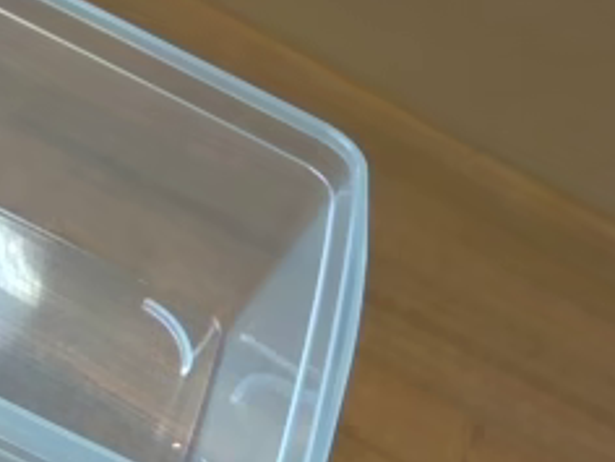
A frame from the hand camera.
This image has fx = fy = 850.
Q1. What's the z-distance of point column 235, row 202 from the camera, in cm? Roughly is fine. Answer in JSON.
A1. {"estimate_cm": 33}

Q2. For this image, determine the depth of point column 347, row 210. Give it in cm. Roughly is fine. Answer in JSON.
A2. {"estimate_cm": 30}

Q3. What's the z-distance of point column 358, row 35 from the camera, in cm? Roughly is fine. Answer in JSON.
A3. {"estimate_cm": 62}

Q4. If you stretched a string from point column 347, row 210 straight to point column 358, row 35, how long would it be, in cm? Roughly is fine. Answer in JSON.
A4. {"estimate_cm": 35}

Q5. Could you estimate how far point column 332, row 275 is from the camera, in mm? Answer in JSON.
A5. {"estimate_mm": 264}

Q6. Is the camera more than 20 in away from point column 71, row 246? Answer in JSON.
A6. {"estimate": false}

